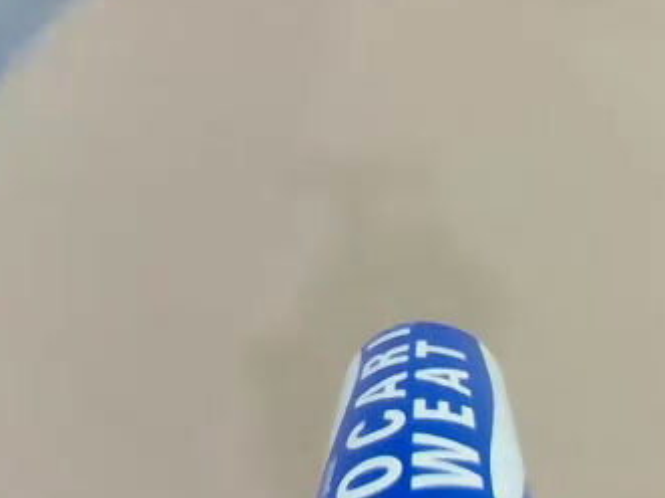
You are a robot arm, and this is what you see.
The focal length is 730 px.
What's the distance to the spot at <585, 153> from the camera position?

456 millimeters.

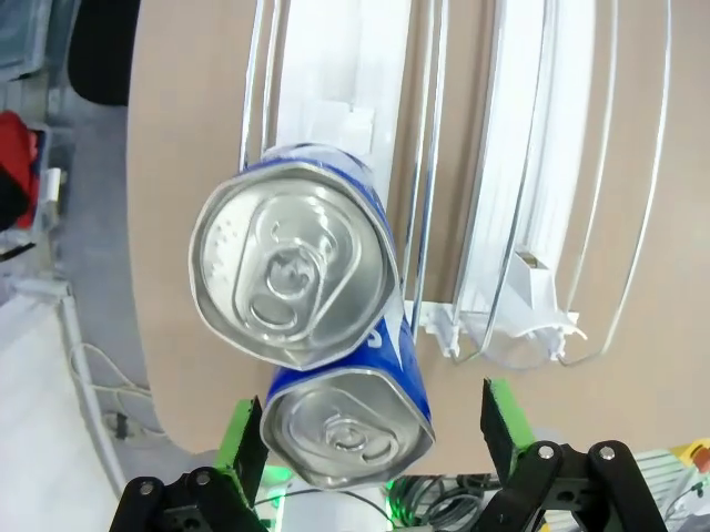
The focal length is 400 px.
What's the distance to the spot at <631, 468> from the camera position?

77 millimeters.

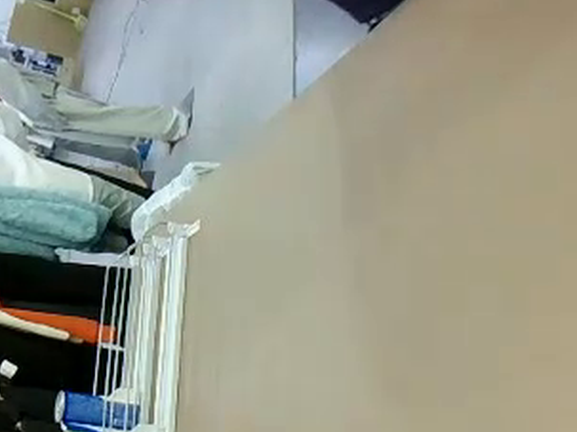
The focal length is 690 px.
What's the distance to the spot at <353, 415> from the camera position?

653 millimeters.

